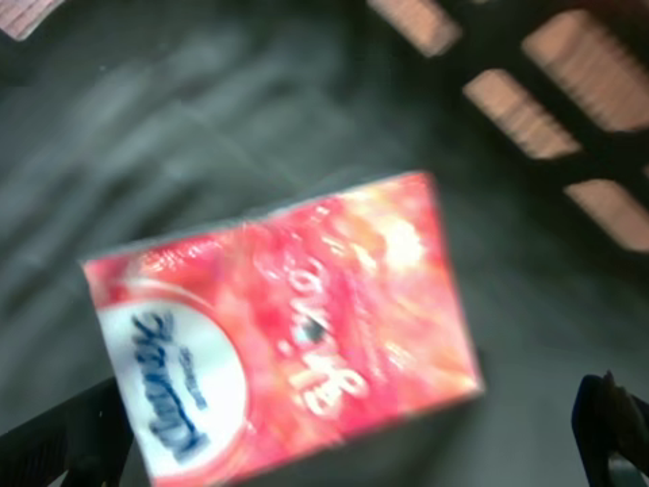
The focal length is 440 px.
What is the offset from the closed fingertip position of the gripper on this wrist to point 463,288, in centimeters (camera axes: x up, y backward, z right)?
(2.0, -3.3, 3.6)

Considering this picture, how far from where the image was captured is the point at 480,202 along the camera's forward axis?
0.415 feet

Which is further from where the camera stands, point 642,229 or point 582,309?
point 582,309

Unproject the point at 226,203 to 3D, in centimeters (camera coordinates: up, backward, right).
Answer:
(1.1, -12.0, -2.6)

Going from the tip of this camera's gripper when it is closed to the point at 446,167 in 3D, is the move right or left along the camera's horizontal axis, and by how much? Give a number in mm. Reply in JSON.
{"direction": "right", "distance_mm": 30}

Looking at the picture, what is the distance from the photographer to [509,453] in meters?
0.133

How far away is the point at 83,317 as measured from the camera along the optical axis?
0.116m

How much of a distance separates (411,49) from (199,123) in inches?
2.30

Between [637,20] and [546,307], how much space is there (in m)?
0.088

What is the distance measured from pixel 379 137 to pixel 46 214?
0.088m

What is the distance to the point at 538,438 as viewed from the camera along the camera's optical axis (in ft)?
0.441

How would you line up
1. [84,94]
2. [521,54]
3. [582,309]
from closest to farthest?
[521,54], [84,94], [582,309]

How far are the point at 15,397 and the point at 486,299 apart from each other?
0.129 meters

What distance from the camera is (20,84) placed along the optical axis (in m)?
0.103

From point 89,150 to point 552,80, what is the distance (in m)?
0.110

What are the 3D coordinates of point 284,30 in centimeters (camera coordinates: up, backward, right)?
(5.7, -11.9, -1.1)

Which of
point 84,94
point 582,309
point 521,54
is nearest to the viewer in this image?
point 521,54

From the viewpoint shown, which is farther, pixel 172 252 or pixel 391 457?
pixel 391 457

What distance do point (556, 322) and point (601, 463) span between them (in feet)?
0.191

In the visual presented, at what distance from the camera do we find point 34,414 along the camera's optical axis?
0.375 feet

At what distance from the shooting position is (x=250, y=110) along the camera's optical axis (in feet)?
0.393

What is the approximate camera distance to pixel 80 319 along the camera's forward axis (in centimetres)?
11.6

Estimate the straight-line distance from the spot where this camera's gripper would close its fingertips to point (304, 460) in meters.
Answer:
0.042

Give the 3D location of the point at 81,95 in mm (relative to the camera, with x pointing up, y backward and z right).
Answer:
(37, -112, -60)

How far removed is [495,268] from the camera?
12.9 cm

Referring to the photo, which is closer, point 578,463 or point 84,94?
point 84,94

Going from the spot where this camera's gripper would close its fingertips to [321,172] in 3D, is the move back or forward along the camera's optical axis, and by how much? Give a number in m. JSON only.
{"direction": "forward", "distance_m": 0.028}
